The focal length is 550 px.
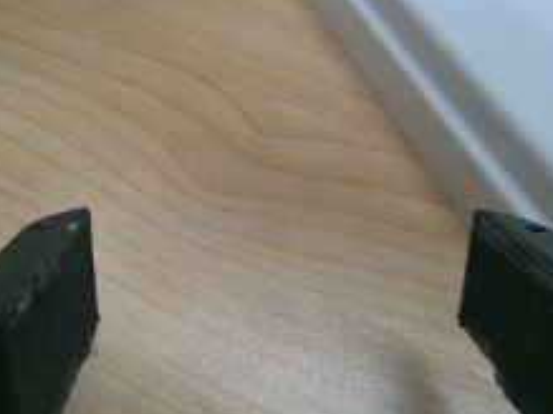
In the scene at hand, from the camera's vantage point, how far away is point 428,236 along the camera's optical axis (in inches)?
5.59

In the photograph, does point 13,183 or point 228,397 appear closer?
point 228,397

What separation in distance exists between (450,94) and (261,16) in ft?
0.264

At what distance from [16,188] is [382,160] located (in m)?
0.103

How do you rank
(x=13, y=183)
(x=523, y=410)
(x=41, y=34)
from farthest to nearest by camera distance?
(x=41, y=34)
(x=13, y=183)
(x=523, y=410)

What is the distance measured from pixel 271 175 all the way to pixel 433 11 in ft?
0.201

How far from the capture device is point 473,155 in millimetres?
135

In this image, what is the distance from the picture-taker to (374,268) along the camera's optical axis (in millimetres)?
136

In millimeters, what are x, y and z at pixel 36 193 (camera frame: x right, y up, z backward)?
(-67, 4, -148)

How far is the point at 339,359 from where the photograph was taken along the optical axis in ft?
0.403

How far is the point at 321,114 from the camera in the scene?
166 mm

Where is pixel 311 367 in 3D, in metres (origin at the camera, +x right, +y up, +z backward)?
(0.008, -0.035, -0.122)

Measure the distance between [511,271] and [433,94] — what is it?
7.3 cm

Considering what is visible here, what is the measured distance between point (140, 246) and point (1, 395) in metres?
0.076

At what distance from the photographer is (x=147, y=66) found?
0.583 feet

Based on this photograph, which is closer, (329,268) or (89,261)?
(89,261)

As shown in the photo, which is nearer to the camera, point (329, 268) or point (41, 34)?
point (329, 268)

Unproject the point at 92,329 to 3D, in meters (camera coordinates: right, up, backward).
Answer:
(-0.034, -0.022, -0.098)

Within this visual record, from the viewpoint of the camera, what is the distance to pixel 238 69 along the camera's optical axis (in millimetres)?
177

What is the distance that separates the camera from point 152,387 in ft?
0.388

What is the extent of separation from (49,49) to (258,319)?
4.80 inches

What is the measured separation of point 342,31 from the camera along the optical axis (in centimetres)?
18.1

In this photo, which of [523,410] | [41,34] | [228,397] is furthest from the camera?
[41,34]
